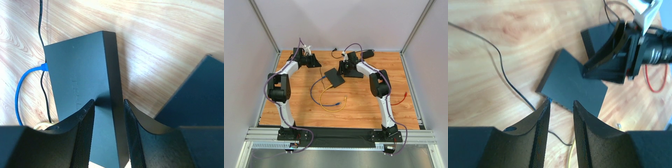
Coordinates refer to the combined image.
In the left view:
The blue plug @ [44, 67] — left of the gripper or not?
Yep.
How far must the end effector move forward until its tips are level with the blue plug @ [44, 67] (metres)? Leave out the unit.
0.073
